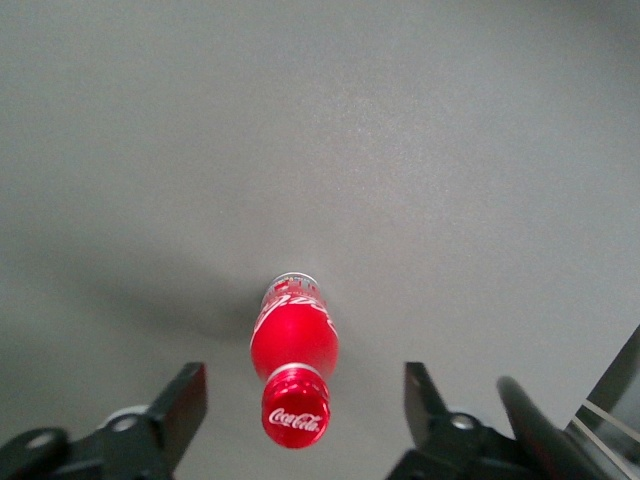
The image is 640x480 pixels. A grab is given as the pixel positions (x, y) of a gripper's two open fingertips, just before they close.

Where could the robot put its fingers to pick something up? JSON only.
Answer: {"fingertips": [[218, 356], [368, 382]]}

